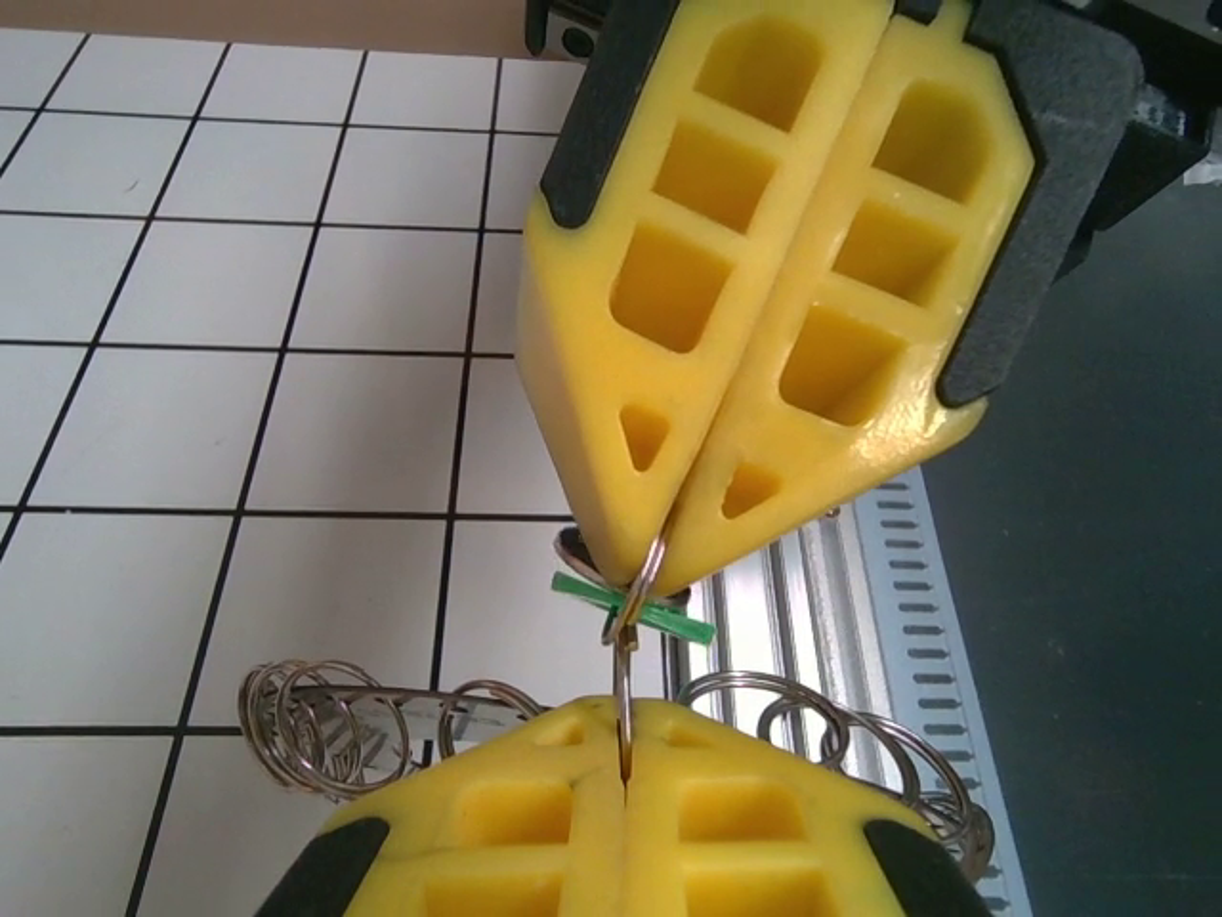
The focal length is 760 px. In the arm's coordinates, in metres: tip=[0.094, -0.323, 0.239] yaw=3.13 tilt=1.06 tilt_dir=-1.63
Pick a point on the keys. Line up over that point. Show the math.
Keys: pixel (659, 614)
Where the gripper would land: (570, 893)
Gap right in the image ~ 0.004 m
Gap up in the image ~ 0.011 m
Image right, in the arm's axes = (cos(yaw), sin(yaw)) = (cos(3.13), sin(3.13)) = (-1.000, 0.012)
Image up, in the arm's axes = (-sin(yaw), cos(yaw)) = (-0.012, -1.000)
Move = gap right * image right + gap up * image up = 0.004 * (-1.000, 0.012) + 0.011 * (-0.012, -1.000) = (-0.004, -0.011) m
Target = tip + move = (0.094, -0.323) + (-0.004, -0.011) = (0.090, -0.334) m
Distance to move = sqrt((-0.004)**2 + (-0.011)**2) = 0.012 m
Lined up before the move (within 0.02 m)? 0.012 < 0.02, so yes
